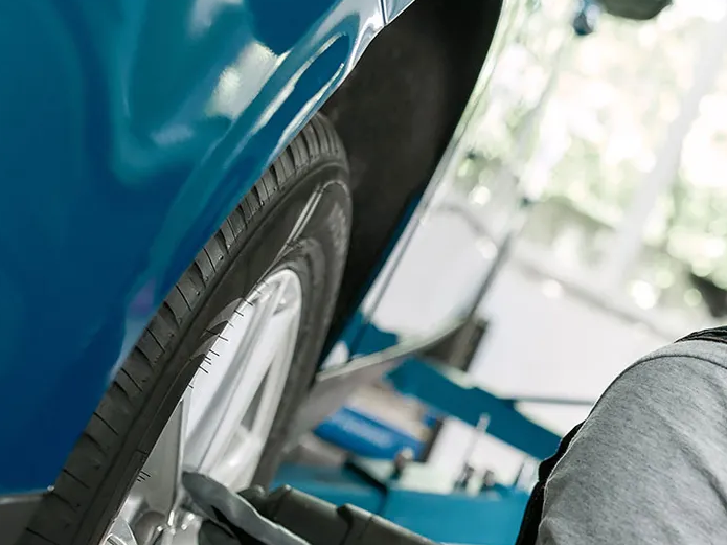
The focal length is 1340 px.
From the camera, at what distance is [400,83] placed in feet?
4.53

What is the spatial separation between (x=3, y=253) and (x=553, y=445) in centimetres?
235

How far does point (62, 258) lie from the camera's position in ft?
2.51

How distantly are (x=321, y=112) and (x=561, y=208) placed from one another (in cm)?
759

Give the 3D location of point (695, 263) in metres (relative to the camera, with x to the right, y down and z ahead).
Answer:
(2.18, -0.07, 8.65)

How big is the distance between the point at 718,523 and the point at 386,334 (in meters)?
1.19

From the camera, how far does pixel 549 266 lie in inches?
334

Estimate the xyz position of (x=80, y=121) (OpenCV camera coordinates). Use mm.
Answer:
(-147, -78, 737)

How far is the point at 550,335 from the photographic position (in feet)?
27.5

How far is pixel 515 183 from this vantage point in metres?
2.51

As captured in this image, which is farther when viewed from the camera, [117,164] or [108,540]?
[108,540]

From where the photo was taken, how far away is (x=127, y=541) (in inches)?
50.6

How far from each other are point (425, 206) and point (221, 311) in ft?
2.01

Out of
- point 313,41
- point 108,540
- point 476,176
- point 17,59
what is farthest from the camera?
point 476,176

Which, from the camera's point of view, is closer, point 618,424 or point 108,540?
point 618,424

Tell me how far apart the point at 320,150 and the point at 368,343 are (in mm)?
715

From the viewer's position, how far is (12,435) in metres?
0.80

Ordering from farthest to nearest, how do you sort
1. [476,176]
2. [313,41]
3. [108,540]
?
[476,176]
[108,540]
[313,41]

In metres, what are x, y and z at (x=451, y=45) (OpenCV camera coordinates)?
(0.09, -0.23, 1.40)

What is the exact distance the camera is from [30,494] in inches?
33.3

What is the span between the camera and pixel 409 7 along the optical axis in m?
1.32

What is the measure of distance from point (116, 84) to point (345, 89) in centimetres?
60

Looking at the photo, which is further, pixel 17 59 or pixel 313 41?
pixel 313 41
